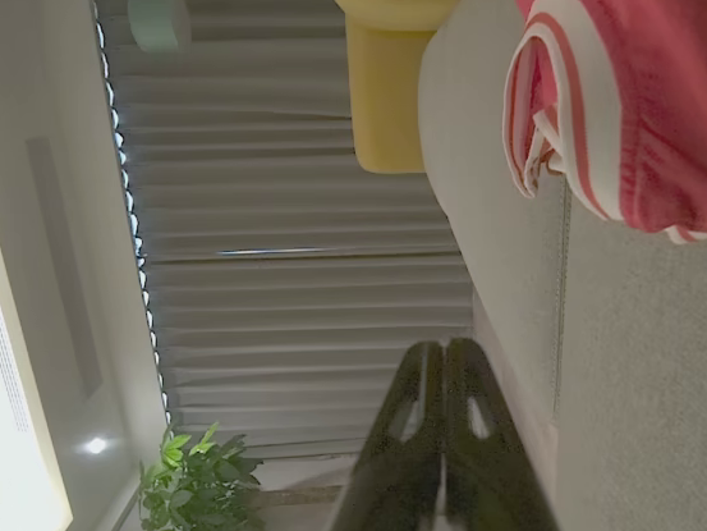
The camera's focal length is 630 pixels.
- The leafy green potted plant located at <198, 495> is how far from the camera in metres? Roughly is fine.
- ~3.5 m
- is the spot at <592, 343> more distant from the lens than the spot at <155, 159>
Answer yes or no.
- no
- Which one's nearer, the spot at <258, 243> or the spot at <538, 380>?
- the spot at <538, 380>
